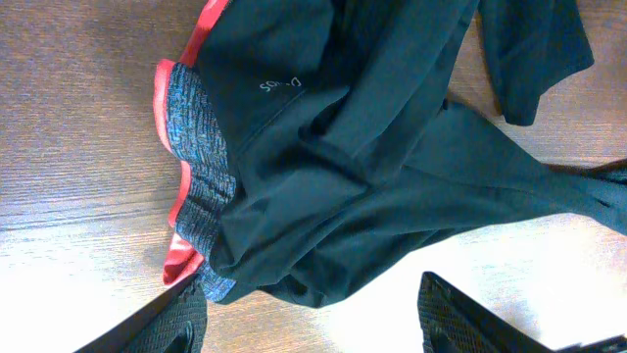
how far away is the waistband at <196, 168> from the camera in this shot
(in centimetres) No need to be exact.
About 23 cm.
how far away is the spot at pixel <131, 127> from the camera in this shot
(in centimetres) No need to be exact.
About 23 cm.
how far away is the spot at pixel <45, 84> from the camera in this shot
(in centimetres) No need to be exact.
About 21 cm.
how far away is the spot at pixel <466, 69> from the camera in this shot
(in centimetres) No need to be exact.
About 29 cm.
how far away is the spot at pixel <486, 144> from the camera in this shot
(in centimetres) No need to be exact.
About 31 cm.
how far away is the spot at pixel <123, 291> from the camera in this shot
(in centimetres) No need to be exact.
About 27 cm.
